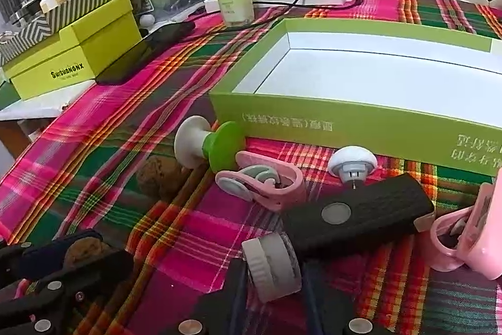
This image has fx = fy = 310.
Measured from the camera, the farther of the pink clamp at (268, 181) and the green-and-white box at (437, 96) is the green-and-white box.
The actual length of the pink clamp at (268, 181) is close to 4 cm.
